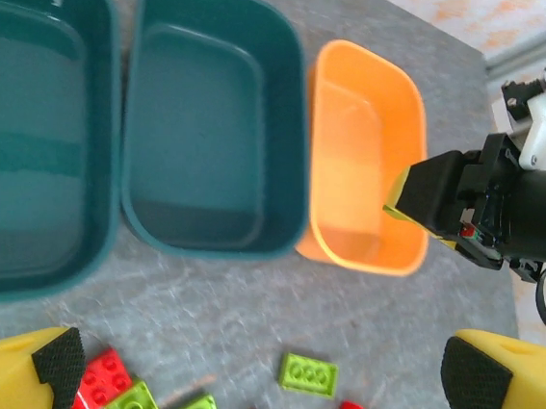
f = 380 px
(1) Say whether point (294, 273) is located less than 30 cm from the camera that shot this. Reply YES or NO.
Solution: NO
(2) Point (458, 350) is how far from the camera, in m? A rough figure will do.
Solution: 0.09 m from the camera.
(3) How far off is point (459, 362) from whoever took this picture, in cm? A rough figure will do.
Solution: 9 cm from the camera.
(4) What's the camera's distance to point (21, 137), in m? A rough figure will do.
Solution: Looks like 0.28 m.
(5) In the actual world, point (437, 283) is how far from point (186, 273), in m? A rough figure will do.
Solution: Straight line: 0.36 m.
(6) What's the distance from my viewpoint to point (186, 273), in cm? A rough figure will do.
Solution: Around 34 cm.
